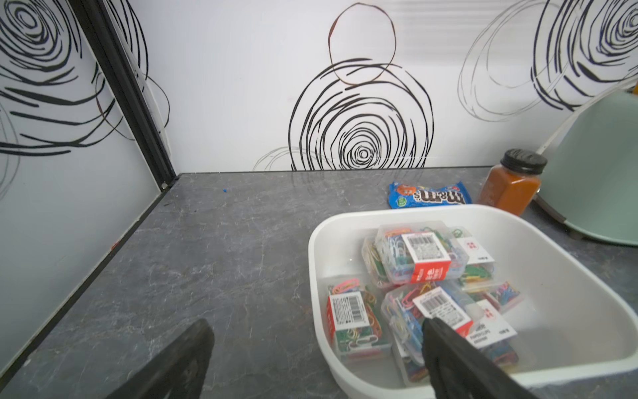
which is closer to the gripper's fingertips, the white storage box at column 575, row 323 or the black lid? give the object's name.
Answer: The white storage box
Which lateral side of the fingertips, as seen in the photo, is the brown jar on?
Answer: Right
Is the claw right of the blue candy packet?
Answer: No
